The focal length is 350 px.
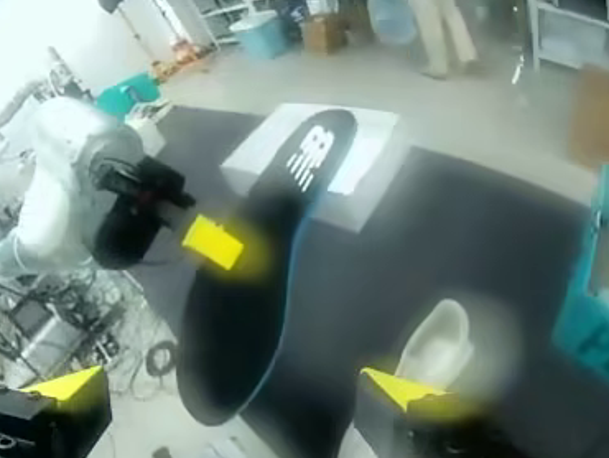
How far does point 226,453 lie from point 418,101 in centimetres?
240.1

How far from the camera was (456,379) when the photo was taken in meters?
0.460

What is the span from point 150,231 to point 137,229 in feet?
0.058

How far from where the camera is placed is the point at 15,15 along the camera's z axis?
237.1 cm

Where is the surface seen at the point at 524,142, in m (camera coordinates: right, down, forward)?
(1.346, -0.521, 1.745)

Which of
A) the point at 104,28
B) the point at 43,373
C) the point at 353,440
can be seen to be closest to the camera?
the point at 353,440

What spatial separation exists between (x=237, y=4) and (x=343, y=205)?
14.627 feet

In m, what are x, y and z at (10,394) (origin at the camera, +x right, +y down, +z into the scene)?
(-0.071, 0.041, 0.055)

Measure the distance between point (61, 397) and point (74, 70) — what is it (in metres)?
4.605

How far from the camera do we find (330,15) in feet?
9.759

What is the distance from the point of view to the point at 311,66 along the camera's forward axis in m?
3.168

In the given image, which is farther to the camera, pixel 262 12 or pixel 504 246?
pixel 262 12

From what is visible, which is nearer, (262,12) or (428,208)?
(428,208)

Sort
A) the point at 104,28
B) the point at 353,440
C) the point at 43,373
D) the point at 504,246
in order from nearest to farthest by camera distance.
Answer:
the point at 353,440 → the point at 504,246 → the point at 43,373 → the point at 104,28

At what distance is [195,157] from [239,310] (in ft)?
3.298

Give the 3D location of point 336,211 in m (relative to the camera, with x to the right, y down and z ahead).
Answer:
(0.065, -0.035, 0.700)

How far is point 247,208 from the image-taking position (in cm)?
25.4

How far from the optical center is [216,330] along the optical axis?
9.16 inches

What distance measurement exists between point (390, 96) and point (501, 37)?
4.978 ft

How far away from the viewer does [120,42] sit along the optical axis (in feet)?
11.868

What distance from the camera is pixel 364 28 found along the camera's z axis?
124.20 inches

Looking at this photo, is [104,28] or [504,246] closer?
[504,246]

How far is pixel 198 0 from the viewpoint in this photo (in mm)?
4203
